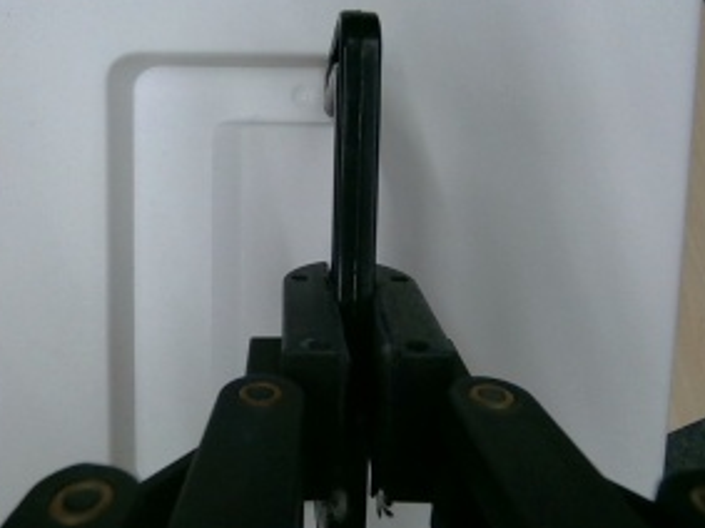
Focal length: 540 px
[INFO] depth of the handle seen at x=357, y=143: 8.8 centimetres.
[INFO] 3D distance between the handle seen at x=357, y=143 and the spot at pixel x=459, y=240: 8.9 centimetres.
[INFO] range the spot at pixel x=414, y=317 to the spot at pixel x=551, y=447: 2.9 centimetres.
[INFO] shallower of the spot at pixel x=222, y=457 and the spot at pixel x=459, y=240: The spot at pixel x=222, y=457.
